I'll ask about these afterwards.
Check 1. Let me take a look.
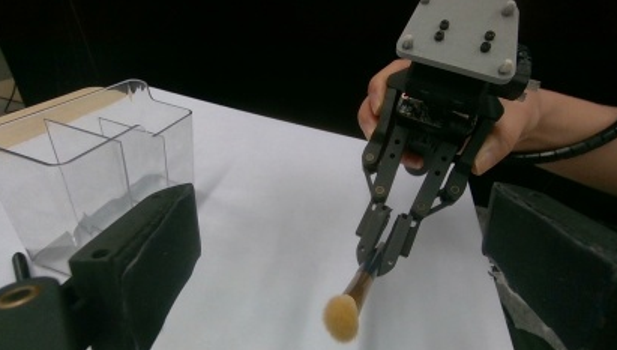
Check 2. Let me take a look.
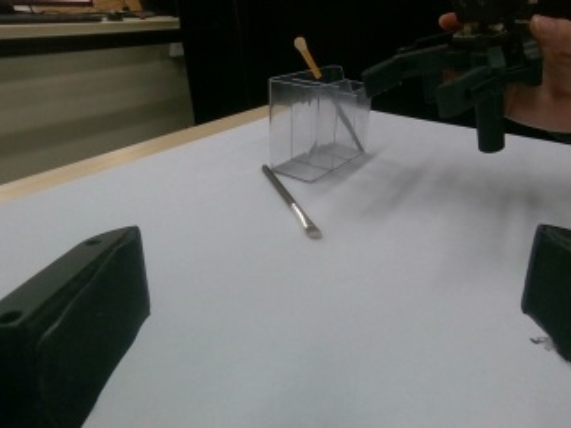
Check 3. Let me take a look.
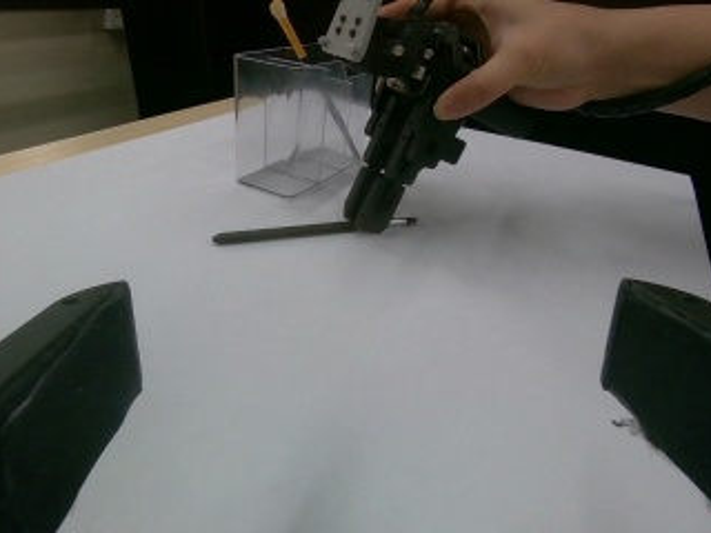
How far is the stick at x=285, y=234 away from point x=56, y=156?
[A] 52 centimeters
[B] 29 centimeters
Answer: [B]
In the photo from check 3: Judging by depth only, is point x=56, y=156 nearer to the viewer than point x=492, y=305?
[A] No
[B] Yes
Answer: [A]
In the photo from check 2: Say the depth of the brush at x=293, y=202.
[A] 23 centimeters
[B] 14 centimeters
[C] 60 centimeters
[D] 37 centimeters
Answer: [D]
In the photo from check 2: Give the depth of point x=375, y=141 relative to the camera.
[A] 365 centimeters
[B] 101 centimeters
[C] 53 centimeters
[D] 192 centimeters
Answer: [C]
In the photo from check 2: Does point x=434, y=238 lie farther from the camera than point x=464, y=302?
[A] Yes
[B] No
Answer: [A]
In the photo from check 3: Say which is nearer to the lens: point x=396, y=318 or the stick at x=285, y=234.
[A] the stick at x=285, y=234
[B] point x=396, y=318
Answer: [B]
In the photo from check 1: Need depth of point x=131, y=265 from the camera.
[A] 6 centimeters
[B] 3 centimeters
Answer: [A]
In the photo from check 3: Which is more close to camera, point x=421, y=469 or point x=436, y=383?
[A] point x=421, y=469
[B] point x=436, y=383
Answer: [A]
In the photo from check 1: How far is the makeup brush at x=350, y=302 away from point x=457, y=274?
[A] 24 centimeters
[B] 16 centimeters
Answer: [A]
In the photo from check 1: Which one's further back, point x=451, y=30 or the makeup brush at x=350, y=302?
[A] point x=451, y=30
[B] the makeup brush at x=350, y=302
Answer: [A]
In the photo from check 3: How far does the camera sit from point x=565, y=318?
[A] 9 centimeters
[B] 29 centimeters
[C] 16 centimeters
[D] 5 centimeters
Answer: [B]
